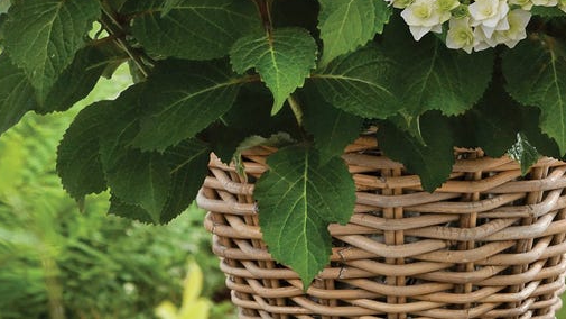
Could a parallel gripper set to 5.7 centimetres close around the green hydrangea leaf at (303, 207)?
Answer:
no
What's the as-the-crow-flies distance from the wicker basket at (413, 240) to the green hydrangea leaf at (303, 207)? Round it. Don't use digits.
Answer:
thirteen centimetres
